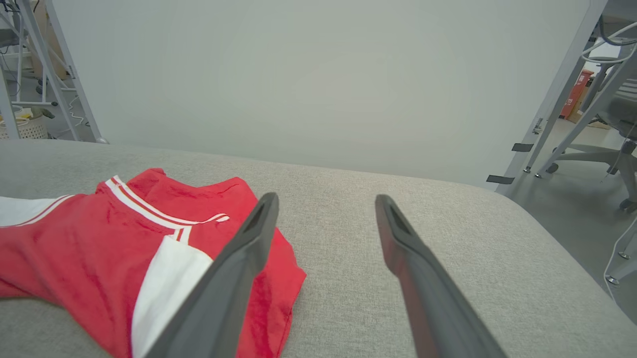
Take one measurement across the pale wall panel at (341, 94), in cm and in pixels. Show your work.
Real span ≈ 118.0 cm
Edge pixels: (86, 94), (545, 94)
Span in the image = 545 − 86 = 459 px
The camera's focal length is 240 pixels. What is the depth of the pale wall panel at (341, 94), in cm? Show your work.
Distance = focal length × real span / span in the image = 240 × 118.0 / 459 = 61.7 cm
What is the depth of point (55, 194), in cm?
30.6
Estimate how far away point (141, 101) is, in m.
0.663
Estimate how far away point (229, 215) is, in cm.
27.5
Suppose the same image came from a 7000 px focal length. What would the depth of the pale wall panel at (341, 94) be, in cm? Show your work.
Distance = focal length × real span / span in the image = 7000 × 118.0 / 459 = 1799.6 cm
